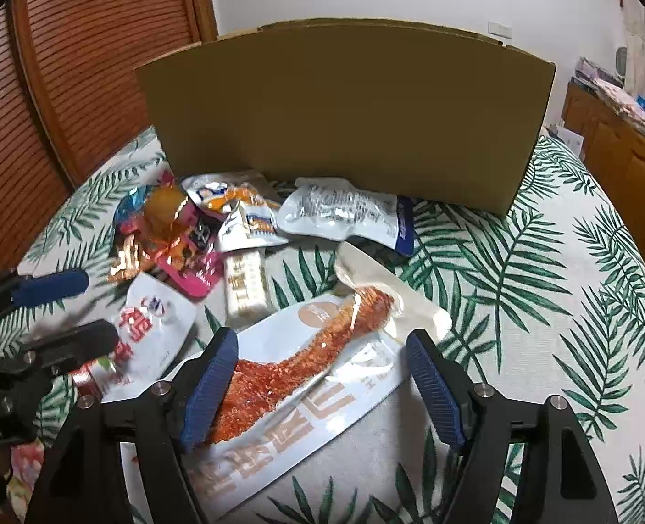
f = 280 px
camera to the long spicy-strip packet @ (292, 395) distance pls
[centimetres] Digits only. 10.6
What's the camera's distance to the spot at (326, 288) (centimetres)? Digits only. 15.6
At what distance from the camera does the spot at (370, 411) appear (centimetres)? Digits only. 11.1
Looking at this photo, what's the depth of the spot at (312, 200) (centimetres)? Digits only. 17.6
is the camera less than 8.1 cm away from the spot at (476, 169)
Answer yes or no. no
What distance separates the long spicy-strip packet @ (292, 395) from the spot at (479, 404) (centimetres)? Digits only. 7.2
